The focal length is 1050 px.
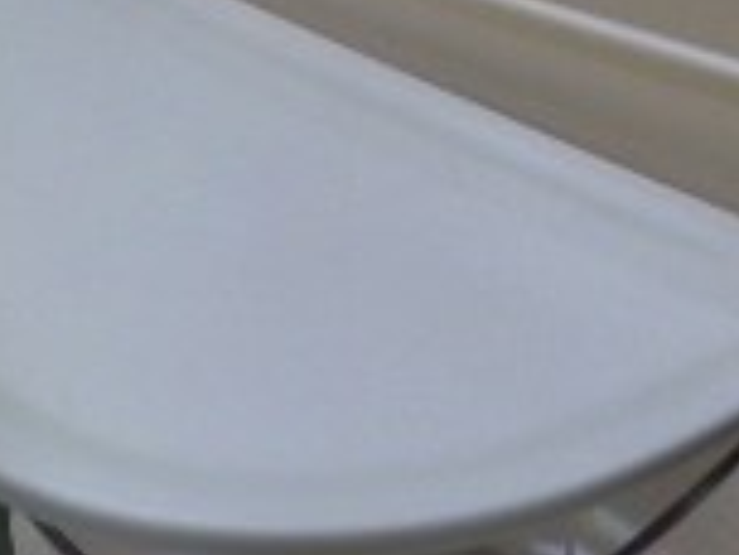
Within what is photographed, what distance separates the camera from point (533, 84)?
0.14 meters

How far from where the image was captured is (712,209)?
4.71 inches

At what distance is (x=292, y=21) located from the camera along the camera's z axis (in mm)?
180

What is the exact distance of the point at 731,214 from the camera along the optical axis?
0.12 metres

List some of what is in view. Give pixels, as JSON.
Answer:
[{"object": "lid", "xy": [248, 248]}]
